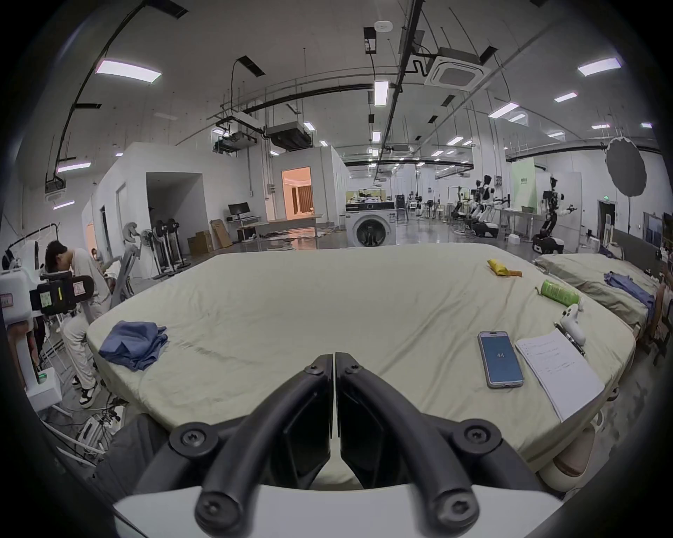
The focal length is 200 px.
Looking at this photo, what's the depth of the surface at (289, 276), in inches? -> 32.1 in.
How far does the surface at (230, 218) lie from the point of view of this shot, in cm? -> 575.6 cm.
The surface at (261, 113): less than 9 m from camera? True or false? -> True.
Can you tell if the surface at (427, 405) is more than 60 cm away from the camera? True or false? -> False.
